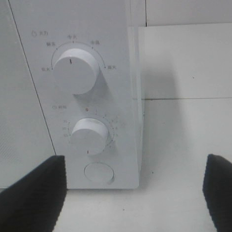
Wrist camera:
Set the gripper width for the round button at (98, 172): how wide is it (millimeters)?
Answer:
36 millimeters.
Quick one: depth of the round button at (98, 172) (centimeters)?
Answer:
29.9 centimeters.
